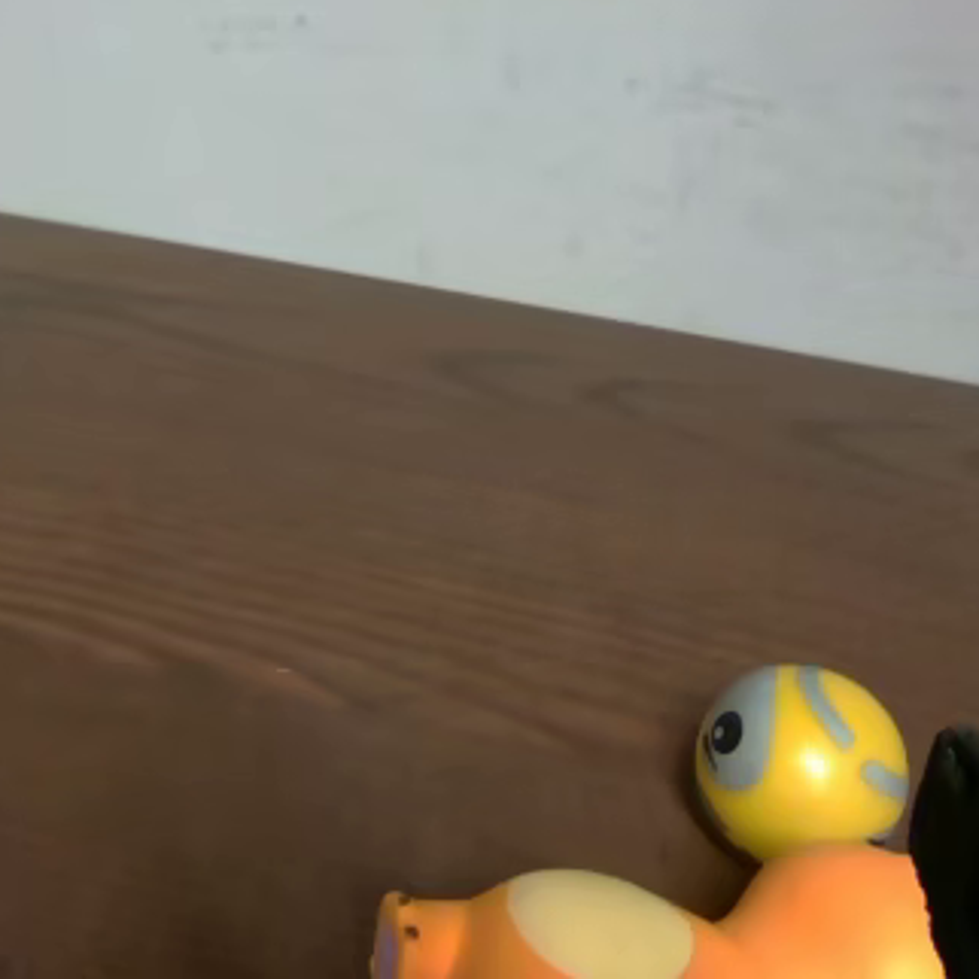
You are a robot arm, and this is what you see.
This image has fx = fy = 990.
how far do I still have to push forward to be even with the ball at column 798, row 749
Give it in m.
Along the gripper's pointing direction, the ball at column 798, row 749 lies ahead of the fingertips by 0.130 metres.

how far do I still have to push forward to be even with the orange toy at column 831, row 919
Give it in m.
Along the gripper's pointing direction, the orange toy at column 831, row 919 lies ahead of the fingertips by 0.074 metres.

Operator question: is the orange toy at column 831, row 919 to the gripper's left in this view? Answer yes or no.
No

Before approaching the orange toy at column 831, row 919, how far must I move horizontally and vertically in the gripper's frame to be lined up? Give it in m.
To center the orange toy at column 831, row 919 on the tool axis, the gripper moves 0.088 metres right and 0.116 metres down.

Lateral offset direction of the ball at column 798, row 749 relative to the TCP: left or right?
With respect to the fingers, the ball at column 798, row 749 is located on the right.

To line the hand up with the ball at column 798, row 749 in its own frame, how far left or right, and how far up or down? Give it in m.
The in-plane displacement from the gripper axis to the ball at column 798, row 749 amounts to 0.099 metres right and 0.120 metres down.

